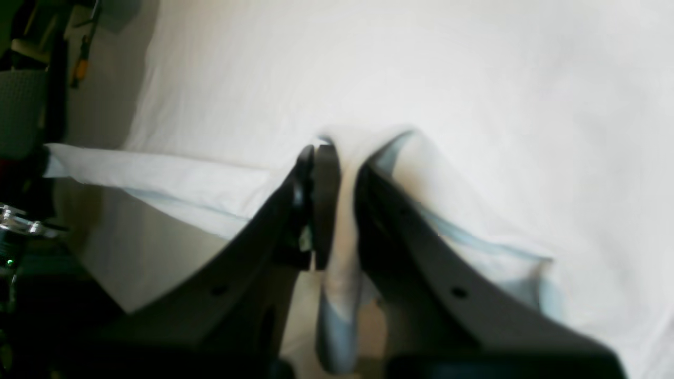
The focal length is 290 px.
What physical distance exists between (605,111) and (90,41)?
0.959m

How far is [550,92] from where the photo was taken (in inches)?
6.88

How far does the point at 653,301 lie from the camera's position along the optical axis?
0.456 feet

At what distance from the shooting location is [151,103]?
454 mm

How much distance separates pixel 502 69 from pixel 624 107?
69mm

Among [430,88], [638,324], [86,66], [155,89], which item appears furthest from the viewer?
[86,66]

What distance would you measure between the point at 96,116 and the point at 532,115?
753mm

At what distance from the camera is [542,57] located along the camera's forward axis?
17.9cm

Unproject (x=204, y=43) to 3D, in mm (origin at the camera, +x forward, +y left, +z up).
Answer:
(394, 184, 200)

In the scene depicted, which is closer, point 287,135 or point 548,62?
point 548,62

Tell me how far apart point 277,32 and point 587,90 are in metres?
0.283

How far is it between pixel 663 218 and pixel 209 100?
0.418 metres

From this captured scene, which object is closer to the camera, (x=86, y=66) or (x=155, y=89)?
(x=155, y=89)

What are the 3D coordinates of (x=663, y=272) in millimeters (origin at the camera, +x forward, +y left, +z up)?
(139, -160, -41)

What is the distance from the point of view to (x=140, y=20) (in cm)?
53.0

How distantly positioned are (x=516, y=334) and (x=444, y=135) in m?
0.171

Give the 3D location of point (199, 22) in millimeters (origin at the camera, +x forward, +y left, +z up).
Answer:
(407, 196, 237)

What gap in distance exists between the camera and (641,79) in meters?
0.153

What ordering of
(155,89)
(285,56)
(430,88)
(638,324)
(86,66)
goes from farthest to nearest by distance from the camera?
(86,66) > (155,89) > (285,56) > (430,88) > (638,324)

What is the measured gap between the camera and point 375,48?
245 millimetres

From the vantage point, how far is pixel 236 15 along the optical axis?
36.2cm

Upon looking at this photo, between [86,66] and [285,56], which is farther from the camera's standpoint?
[86,66]

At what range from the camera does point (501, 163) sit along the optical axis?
18.4cm
